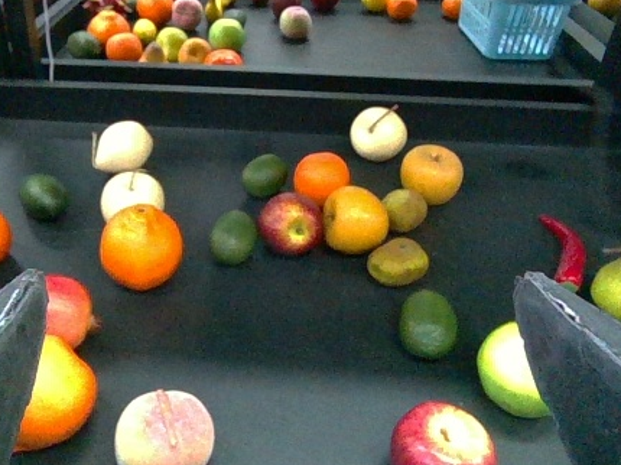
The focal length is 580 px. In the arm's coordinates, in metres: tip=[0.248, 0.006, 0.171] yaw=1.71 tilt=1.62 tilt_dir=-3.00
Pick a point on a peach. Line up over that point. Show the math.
Peach: at (163, 435)
Going straight down, the gripper lands: below the picture
Error right in the picture ≈ -0.074 m
Error up in the picture ≈ 0.245 m
Picture right, in the arm's axes = (cos(yaw), sin(yaw)) = (cos(1.71), sin(1.71)) = (-0.139, 0.990)
Picture up, in the arm's axes = (-sin(yaw), cos(yaw)) = (-0.990, -0.139)
Move = error right * picture right + error up * picture up = -0.074 * (-0.139, 0.990) + 0.245 * (-0.990, -0.139) = (-0.232, -0.107) m
New position = tip + move = (0.248, 0.006) + (-0.232, -0.107) = (0.016, -0.101) m
Length of the move = sqrt((-0.232)^2 + (-0.107)^2) = 0.255 m
Lined up before the move (within 0.02 m)? 0.255 >= 0.02, so no
